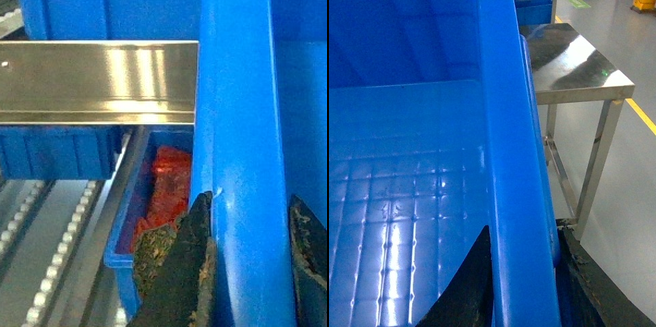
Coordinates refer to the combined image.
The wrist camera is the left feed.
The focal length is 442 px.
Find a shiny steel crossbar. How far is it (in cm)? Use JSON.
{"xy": [24, 78], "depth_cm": 46.9}
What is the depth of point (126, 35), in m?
0.484
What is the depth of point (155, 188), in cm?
97.0
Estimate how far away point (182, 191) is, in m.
0.958
